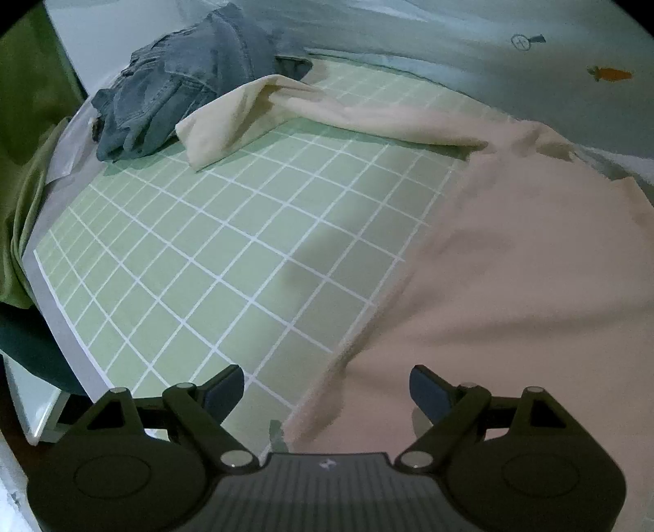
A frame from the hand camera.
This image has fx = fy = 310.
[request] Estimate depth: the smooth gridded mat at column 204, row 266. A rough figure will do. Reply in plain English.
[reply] Seen from the camera, the smooth gridded mat at column 204, row 266 lies at a depth of 244 mm.
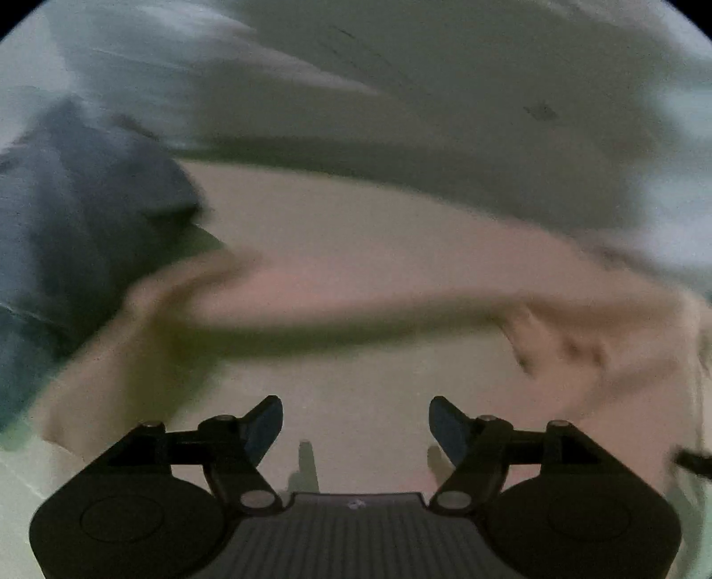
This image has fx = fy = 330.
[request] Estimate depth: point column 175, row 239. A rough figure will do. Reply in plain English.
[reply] Seen from the camera, point column 175, row 239 lies at a depth of 234 mm.
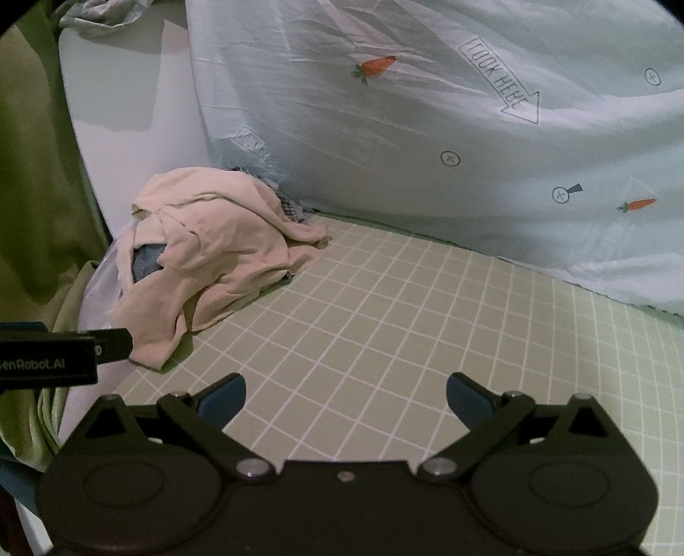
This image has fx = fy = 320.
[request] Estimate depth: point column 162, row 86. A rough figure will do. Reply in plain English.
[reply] Seen from the camera, point column 162, row 86 lies at a depth of 476 mm.
